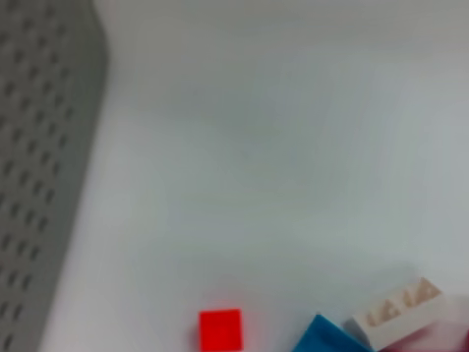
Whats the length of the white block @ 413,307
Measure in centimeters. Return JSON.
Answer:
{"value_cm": 3.0}
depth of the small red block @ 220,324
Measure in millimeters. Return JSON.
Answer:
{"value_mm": 221}
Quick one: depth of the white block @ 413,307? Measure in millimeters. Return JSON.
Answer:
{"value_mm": 216}
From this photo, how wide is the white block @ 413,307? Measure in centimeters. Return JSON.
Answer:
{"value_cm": 1.7}
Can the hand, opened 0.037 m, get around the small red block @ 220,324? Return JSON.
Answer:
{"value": true}
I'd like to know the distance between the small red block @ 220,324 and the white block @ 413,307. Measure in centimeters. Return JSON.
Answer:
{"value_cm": 7.0}
